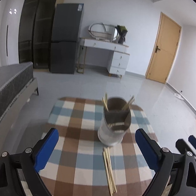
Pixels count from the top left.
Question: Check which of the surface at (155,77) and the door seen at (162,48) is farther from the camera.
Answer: The surface at (155,77) is more distant.

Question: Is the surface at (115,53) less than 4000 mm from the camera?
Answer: yes

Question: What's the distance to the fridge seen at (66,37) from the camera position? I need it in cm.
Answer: Estimated at 138.2 cm.

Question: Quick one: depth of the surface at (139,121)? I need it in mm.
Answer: Maybe 533 mm.

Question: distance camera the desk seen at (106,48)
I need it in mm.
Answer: I'd say 1618 mm.

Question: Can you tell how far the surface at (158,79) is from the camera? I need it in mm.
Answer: About 2628 mm from the camera.

